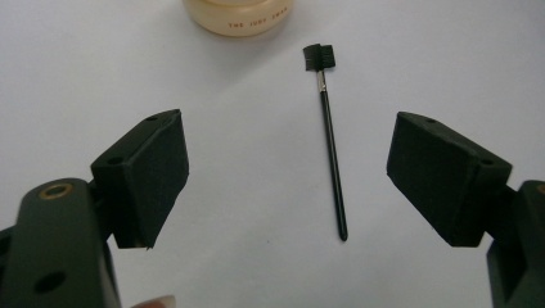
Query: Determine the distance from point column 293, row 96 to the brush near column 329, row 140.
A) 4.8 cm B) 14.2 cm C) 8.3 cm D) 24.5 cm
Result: A)
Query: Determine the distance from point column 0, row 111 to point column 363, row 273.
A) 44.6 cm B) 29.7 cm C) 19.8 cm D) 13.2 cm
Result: B)
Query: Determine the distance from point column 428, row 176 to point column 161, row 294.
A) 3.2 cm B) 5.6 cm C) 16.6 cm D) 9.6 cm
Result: C)
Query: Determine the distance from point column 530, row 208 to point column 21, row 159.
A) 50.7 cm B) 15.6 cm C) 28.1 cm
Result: C)
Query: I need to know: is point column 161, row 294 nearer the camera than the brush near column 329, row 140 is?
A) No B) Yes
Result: B)
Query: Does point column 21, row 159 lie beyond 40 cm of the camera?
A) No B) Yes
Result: A)
